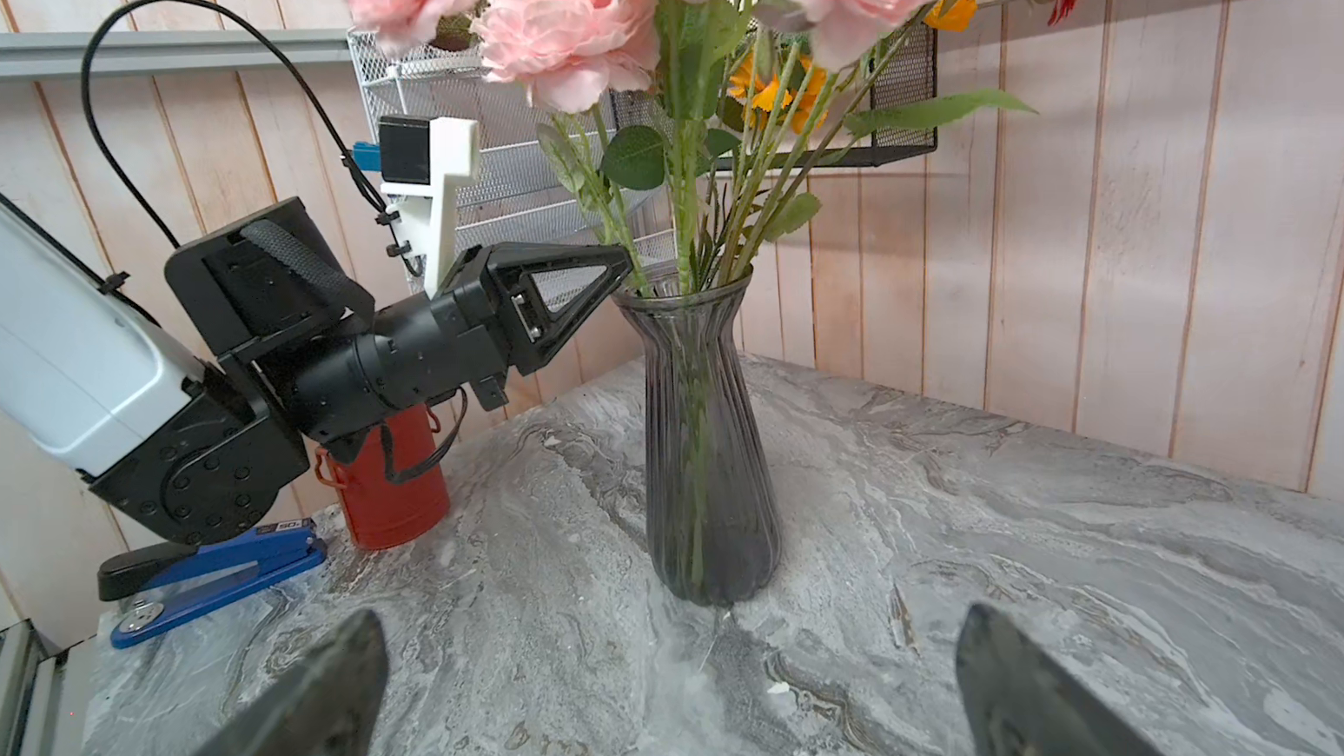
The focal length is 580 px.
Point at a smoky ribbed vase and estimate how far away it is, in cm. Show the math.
Pixel: (712, 521)
Endpoints: (683, 296), (721, 604)
Size in pixels = √((721 − 683)² + (604 − 296)²) = 310 px
Real size ≈ 20.5 cm
Depth = focal length × real size / size in pixels = 580 × 20.5 / 310 = 38.4 cm
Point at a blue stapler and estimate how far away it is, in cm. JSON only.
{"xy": [278, 550], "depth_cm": 51.0}
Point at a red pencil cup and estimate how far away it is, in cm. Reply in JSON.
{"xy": [393, 514], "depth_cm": 53.0}
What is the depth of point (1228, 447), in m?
0.465
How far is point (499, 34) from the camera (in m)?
0.226
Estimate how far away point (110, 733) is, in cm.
38.8
